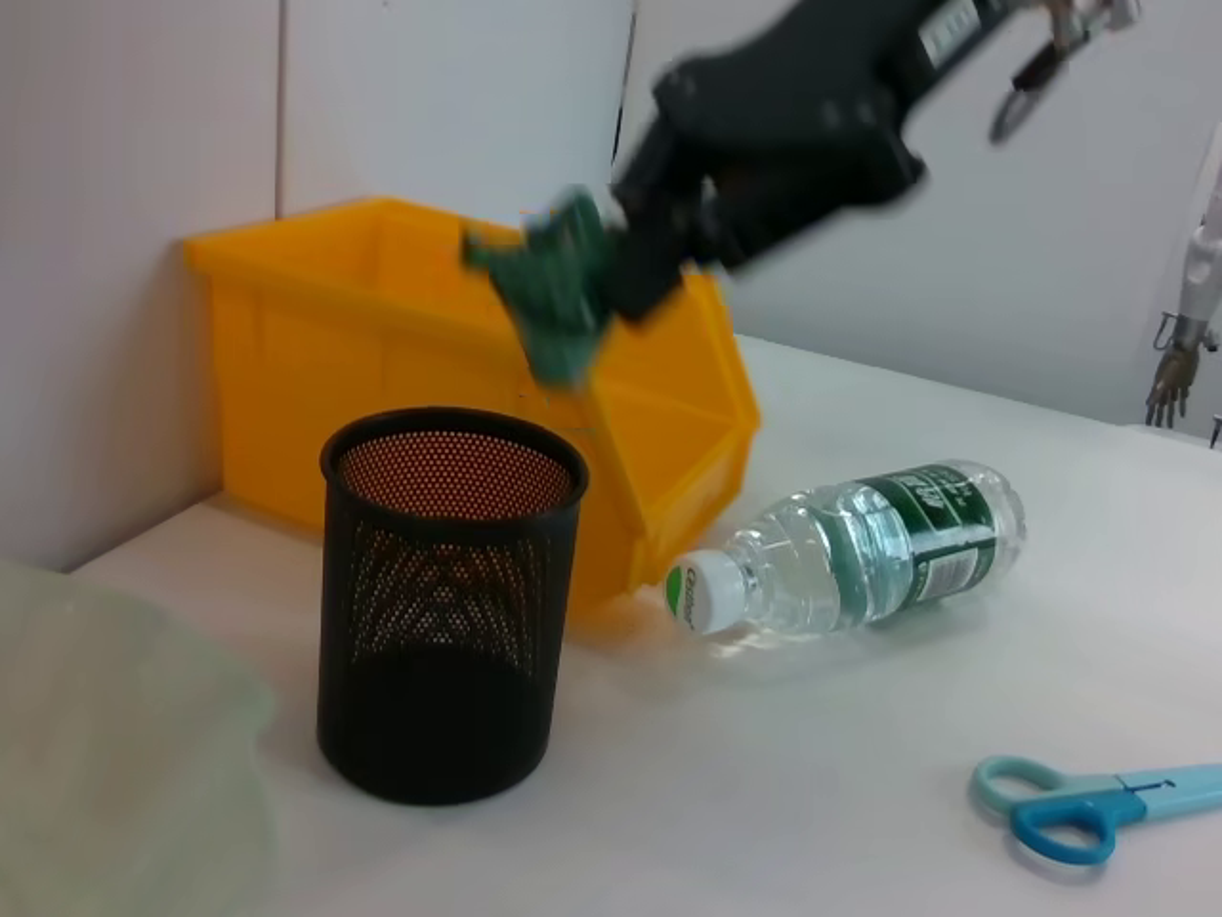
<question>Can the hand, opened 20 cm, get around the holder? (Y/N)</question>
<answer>Y</answer>
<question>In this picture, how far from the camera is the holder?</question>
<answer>34.3 cm</answer>
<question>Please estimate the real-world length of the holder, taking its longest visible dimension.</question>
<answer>12.9 cm</answer>
